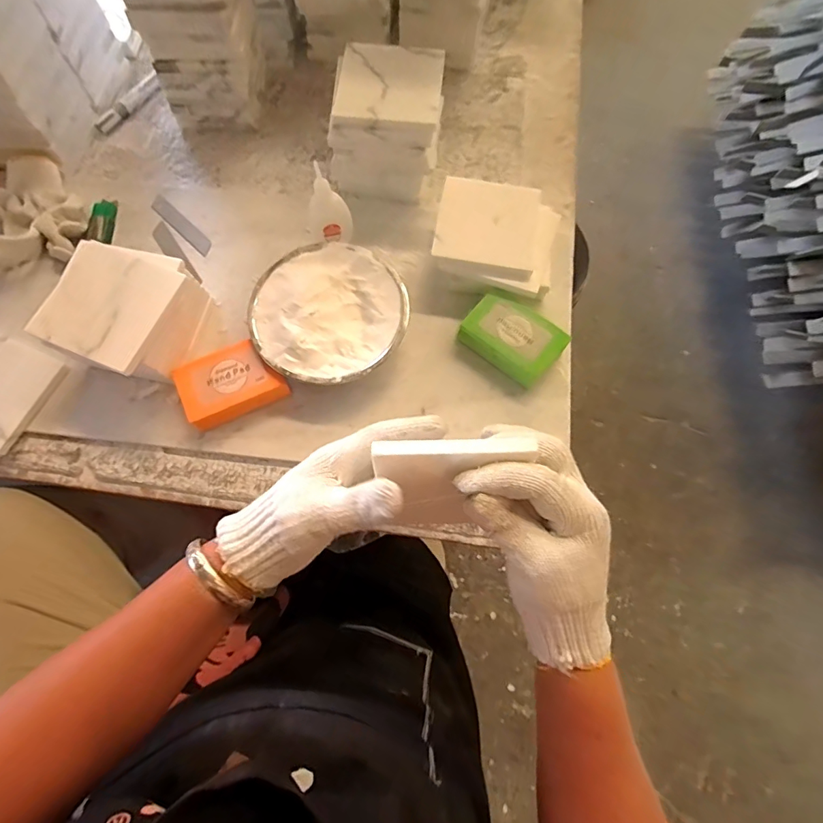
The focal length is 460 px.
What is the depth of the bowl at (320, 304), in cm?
46.2
